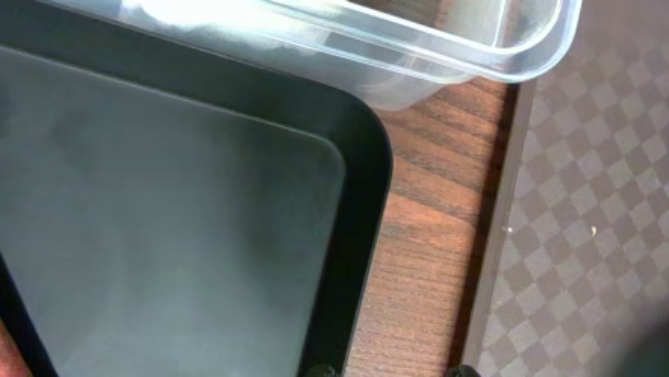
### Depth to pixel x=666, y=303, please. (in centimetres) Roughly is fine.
23

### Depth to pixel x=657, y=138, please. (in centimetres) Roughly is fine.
24

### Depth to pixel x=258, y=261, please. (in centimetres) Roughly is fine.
21

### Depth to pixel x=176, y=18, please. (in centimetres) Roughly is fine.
17

